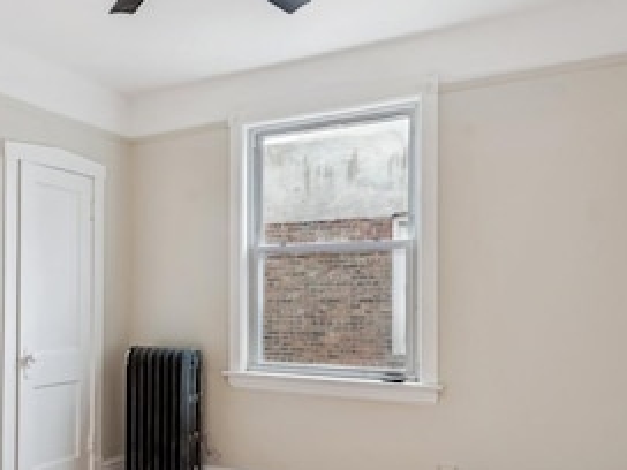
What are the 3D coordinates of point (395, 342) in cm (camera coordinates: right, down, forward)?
(46, 64, 370)

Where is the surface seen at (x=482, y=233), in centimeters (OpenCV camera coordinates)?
(87, 1, 347)

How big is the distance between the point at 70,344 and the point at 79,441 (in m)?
0.65

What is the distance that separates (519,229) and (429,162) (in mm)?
597

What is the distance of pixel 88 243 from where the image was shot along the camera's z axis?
4116mm

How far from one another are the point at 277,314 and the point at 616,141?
2.07 m

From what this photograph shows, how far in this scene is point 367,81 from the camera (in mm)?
3807

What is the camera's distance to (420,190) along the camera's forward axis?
11.9 ft

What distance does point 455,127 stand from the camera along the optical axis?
142 inches

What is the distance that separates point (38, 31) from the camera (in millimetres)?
3486

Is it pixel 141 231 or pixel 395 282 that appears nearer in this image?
pixel 395 282

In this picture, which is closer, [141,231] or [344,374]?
[344,374]

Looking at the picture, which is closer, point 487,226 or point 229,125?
point 487,226

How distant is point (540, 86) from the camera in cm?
345

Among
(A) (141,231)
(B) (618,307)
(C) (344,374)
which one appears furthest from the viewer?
(A) (141,231)

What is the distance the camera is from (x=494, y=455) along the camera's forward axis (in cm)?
331

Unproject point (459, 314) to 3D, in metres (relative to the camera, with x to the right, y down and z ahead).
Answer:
(0.77, 0.44, 3.47)

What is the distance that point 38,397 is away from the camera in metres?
3.63

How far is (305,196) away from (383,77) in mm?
837

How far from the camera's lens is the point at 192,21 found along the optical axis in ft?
11.3

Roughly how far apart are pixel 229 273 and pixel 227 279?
0.17 feet

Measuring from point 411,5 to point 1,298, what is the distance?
2701 mm

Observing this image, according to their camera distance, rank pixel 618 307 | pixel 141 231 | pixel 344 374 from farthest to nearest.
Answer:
pixel 141 231 > pixel 344 374 > pixel 618 307
